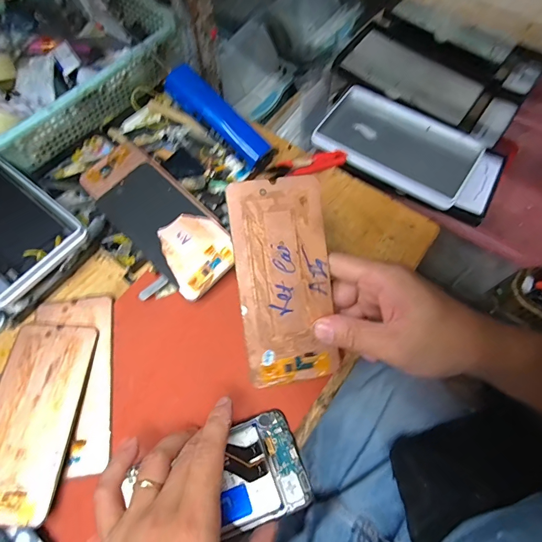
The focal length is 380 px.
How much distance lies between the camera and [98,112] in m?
0.430

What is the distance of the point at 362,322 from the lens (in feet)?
0.897

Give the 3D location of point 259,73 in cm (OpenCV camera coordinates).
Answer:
(-1.9, -32.5, 62.5)

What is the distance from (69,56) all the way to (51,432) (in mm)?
381

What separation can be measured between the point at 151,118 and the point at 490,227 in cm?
41.3

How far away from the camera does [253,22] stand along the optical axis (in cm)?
60.8

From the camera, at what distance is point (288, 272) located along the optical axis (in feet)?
0.923

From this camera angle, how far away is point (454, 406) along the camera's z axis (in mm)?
461

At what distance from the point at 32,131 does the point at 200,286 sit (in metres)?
0.233

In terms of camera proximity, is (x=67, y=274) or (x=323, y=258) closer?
(x=323, y=258)

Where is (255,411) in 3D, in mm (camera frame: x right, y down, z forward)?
(-13, 117, 316)

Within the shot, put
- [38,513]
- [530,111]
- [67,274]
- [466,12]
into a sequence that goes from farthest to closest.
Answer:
1. [530,111]
2. [67,274]
3. [38,513]
4. [466,12]

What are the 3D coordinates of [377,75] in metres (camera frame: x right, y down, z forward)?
(0.134, -0.247, 0.482)

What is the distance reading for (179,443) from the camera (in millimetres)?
284

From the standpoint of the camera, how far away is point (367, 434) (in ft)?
1.529

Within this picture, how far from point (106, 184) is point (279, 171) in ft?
0.603

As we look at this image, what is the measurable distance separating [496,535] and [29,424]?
37.7cm

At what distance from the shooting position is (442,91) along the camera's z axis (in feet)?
1.568

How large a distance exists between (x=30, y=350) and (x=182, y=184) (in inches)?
8.11

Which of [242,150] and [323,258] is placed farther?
[242,150]

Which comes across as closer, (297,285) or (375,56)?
(297,285)

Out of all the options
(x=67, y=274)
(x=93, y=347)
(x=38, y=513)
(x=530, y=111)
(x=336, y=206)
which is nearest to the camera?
(x=38, y=513)

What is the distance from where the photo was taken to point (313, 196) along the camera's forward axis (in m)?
0.281
